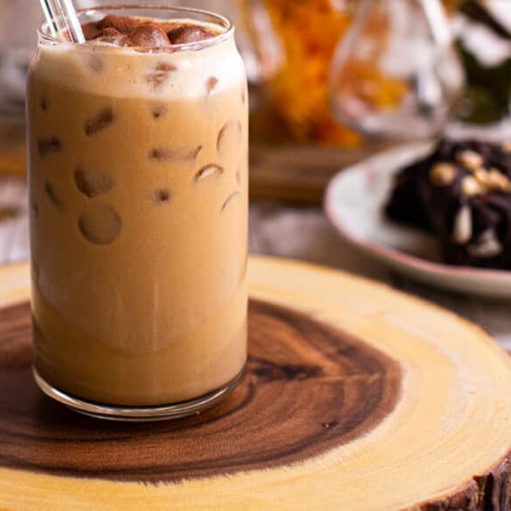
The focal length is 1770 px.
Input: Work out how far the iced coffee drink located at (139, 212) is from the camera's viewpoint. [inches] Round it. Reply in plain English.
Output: I'd estimate 23 in.
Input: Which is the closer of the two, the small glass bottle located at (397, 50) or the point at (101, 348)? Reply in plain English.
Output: The point at (101, 348), I think.
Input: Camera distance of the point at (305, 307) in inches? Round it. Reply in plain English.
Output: Maybe 27 in.
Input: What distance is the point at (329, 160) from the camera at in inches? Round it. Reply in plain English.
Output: About 36 in.
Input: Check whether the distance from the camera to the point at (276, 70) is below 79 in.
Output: Yep
